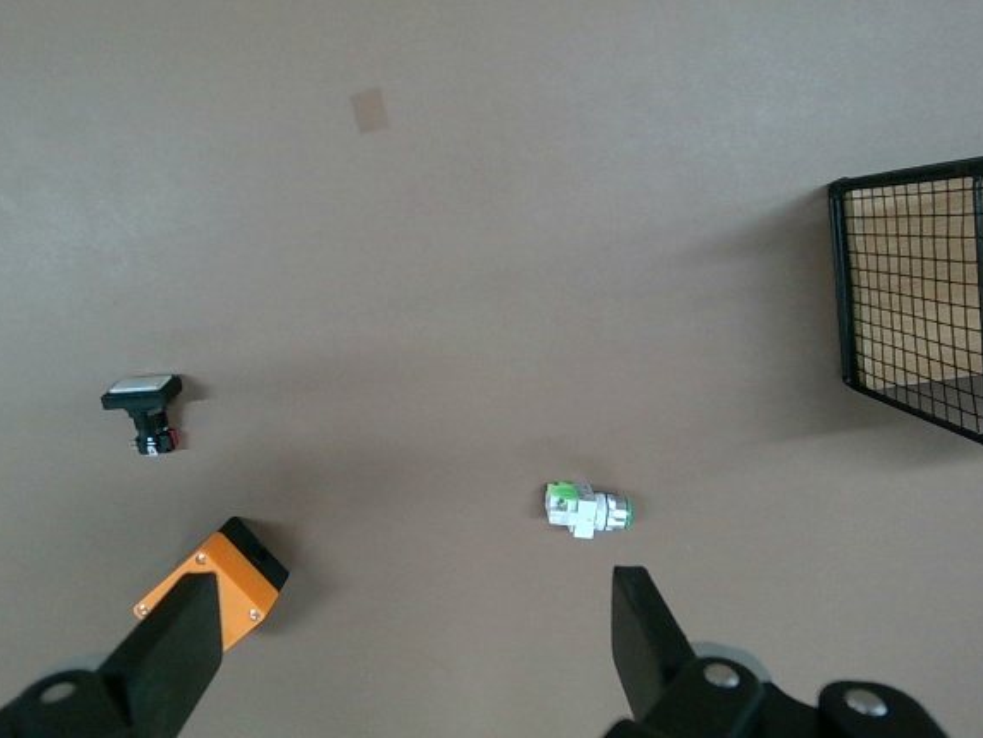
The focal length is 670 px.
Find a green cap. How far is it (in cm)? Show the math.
Pixel: (589, 508)
Edges: (543, 502), (630, 523)
Size in pixels = √((630 - 543)² + (523 - 502)²) = 89 px
Real size ≈ 6.9 cm
Distance from the camera = focal length × real size / size in pixels = 670 × 6.9 / 89 = 51.9 cm
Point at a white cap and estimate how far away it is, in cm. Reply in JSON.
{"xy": [144, 404], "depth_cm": 50.7}
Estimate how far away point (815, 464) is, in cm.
52.5
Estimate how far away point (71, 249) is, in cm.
52.4
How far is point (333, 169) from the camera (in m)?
0.50
